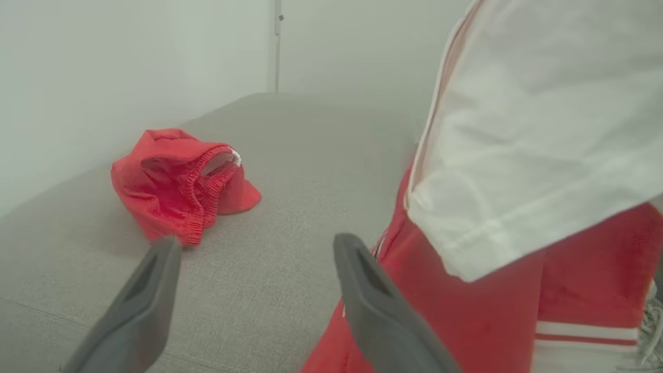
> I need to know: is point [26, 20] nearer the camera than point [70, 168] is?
Yes
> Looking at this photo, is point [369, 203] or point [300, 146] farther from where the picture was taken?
Looks like point [300, 146].
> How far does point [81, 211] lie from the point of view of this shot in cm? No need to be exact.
The camera is 45 cm from point [81, 211].
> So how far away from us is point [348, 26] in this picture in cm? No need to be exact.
Approximately 148 cm.
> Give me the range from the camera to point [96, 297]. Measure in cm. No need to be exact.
About 33 cm from the camera.
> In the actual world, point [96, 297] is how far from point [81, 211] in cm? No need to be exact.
My estimate is 17 cm.
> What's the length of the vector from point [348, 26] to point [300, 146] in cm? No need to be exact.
Somewhere around 93 cm.
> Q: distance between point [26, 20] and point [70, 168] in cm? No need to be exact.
28 cm
